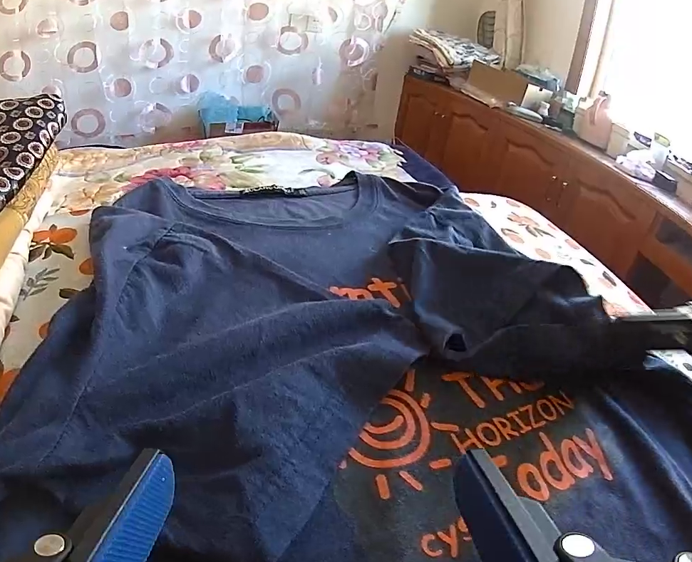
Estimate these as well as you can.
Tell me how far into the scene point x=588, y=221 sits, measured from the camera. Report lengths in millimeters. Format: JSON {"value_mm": 1374}
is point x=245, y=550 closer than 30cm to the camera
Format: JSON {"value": true}
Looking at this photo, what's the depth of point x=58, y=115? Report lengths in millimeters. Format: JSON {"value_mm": 291}
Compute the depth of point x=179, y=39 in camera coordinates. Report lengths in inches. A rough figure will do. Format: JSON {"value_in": 65}
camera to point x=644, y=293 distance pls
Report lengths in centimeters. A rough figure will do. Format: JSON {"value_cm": 126}
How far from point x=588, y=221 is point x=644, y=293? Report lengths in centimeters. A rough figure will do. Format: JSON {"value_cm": 31}
